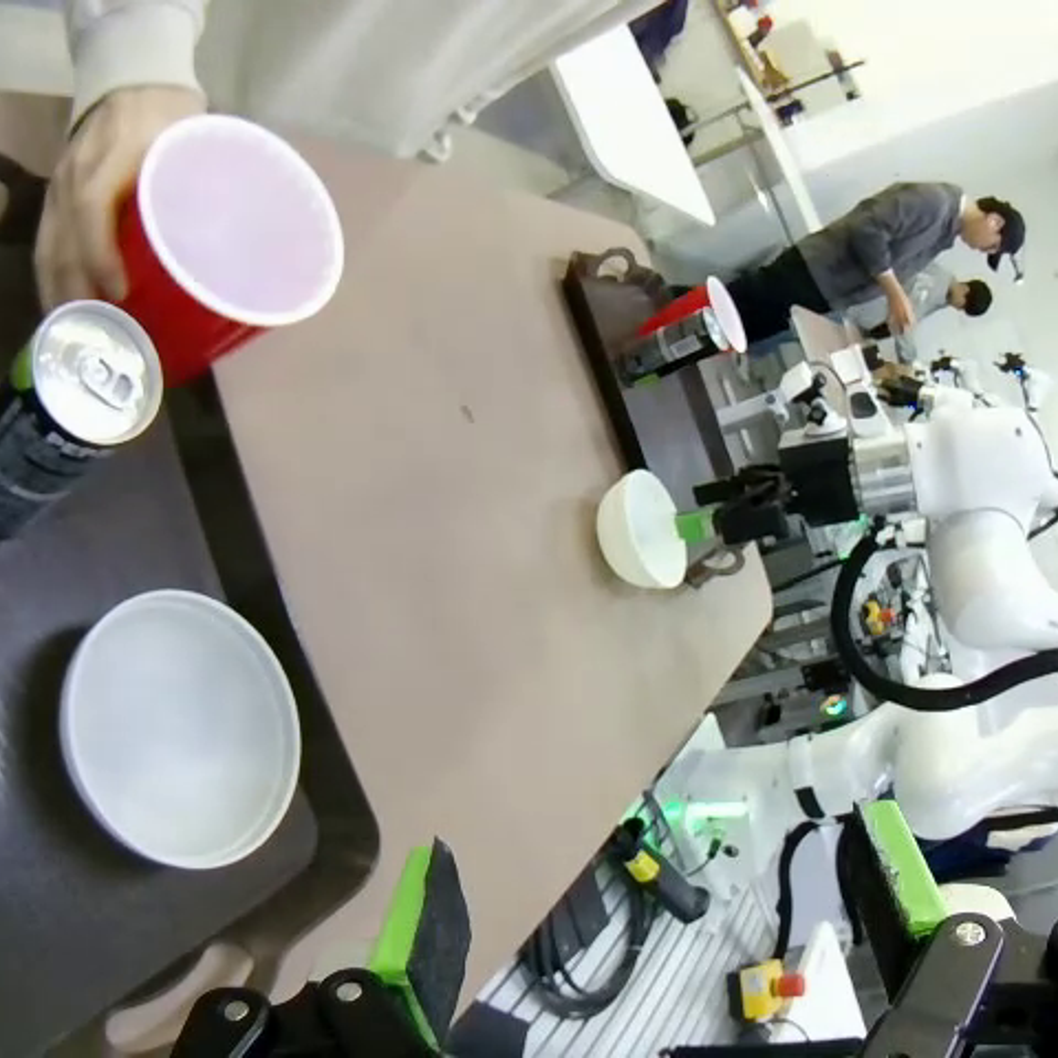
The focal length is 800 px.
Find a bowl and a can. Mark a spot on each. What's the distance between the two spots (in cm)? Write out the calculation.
Bowl: at (644, 549), depth ~ 75.4 cm
Can: at (80, 391), depth ~ 20.8 cm
Offset across the image ~ 20.9 cm
Depth offset = 75.4 - 20.8 = 54.6 cm
Straight-line distance = sqrt(offset across the image**2 + depth offset**2) = sqrt(20.9**2 + 54.6**2) = 58.5 cm
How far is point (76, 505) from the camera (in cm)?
32.4
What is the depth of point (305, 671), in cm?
39.5
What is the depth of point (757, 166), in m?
3.739
